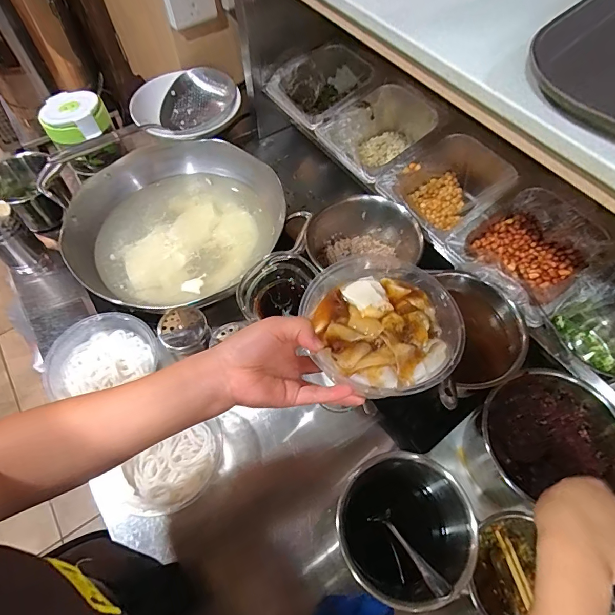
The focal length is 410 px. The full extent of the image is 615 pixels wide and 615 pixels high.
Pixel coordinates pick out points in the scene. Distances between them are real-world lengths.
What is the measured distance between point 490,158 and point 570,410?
40.2 cm

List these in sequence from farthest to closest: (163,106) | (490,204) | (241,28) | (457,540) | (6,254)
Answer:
(163,106)
(241,28)
(6,254)
(490,204)
(457,540)

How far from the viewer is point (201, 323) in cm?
52.9

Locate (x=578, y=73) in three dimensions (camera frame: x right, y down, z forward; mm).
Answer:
(208, -179, 313)

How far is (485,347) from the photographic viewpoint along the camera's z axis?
52.6 centimetres

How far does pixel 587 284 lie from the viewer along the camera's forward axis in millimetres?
510

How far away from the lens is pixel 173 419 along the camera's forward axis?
0.327 m

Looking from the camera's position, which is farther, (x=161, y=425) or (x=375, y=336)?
(x=375, y=336)

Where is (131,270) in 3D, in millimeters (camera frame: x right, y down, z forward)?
(-303, -63, 703)

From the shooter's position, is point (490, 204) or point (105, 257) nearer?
point (490, 204)

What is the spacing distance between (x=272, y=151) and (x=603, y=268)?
0.645 metres

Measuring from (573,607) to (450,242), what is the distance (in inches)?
16.59

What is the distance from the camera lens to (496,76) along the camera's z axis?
0.305 m

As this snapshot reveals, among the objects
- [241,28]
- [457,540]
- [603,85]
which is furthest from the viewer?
[241,28]

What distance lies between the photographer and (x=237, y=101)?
836 mm

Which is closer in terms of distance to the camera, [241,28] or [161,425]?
[161,425]

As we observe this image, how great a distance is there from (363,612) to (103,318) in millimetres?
490

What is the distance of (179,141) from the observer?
77.9 cm

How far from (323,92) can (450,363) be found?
702 mm

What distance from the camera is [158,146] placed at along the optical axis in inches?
30.44

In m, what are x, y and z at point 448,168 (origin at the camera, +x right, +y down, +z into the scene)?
(0.244, -0.240, 0.709)

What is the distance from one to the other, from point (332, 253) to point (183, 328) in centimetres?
28.1

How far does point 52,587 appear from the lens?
229mm
